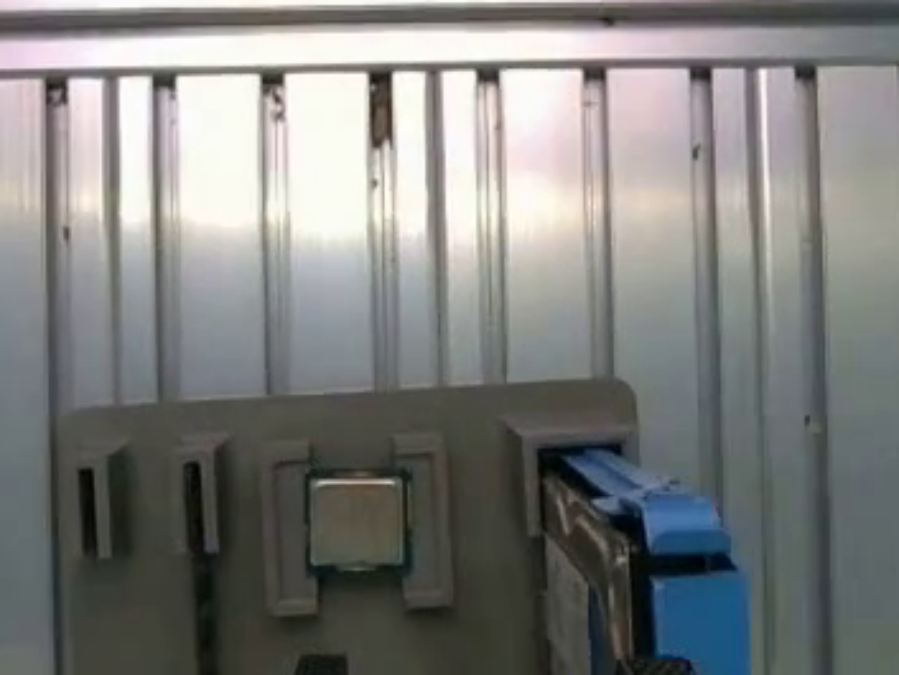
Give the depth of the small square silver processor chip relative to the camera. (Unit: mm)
349

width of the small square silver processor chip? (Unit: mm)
33

